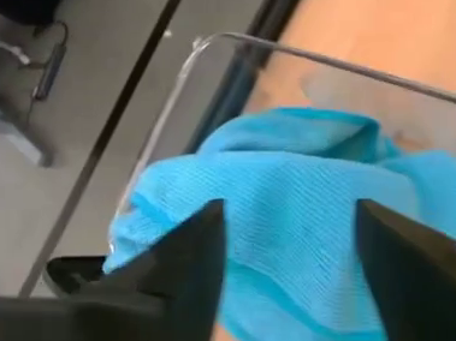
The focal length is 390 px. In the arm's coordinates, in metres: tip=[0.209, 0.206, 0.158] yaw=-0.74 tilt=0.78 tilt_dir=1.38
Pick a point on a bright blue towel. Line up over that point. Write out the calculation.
Bright blue towel: at (314, 207)
Going straight down, the gripper lands at: (318, 231)
Offset right in the image ≈ -0.001 m
Offset up in the image ≈ 0.009 m
Image right, in the arm's axes = (cos(yaw), sin(yaw)) = (cos(-0.74), sin(-0.74)) = (0.738, -0.674)
Image up, in the arm's axes = (-sin(yaw), cos(yaw)) = (0.674, 0.738)
Move = offset right × image right + offset up × image up = -0.001 × (0.738, -0.674) + 0.009 × (0.674, 0.738) = (0.005, 0.007) m
New position = tip + move = (0.209, 0.206) + (0.005, 0.007) = (0.214, 0.213) m
Distance to move = √(0.005² + 0.007²) = 0.009 m
Lined up to begin with (within 0.02 m)? 0.009 < 0.02, so yes
